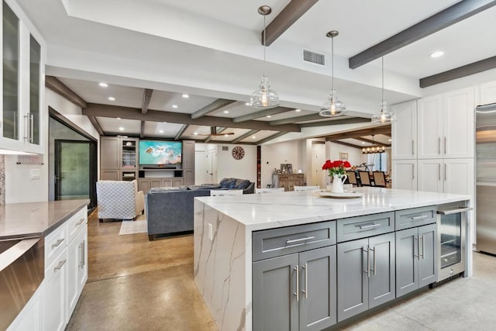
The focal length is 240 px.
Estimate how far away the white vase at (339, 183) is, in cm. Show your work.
Edges: (338, 174), (338, 193)
True size ~ 21.4 cm
Size in the image = 193 - 174 = 19 px
Distance from the camera = focal length * true size / size in the image = 240 * 21.4 / 19 = 270.3 cm
